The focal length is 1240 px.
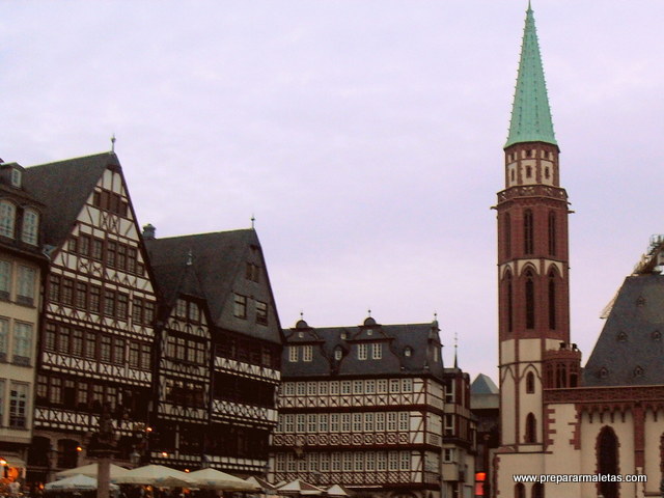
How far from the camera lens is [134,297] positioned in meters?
60.8

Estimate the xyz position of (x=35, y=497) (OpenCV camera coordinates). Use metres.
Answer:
(-12.60, 10.57, 52.97)

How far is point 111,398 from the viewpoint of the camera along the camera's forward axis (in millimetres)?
58500

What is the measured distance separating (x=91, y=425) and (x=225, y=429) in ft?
39.4

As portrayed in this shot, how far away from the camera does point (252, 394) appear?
230 ft

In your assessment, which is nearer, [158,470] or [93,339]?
[158,470]

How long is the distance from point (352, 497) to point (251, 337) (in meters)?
13.4

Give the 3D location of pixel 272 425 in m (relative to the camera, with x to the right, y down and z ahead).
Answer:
(-3.44, 10.20, 71.81)

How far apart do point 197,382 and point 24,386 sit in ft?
43.7

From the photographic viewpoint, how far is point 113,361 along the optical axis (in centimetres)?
5869

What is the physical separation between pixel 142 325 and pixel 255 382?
11.2 metres

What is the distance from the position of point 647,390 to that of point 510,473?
10.3 metres

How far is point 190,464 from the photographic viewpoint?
63938 mm

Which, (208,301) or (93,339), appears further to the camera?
(208,301)

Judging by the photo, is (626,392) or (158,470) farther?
(626,392)

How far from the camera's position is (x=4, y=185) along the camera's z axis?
5350 cm

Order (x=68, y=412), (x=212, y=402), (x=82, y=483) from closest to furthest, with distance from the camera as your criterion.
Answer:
(x=82, y=483) → (x=68, y=412) → (x=212, y=402)

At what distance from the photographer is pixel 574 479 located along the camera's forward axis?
77250mm

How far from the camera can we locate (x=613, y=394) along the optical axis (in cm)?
7762

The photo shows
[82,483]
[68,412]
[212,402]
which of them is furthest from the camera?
[212,402]

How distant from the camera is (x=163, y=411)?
62.0 m

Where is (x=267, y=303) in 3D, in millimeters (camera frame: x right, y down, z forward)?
(-3799, 3191, 72938)

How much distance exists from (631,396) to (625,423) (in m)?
1.72
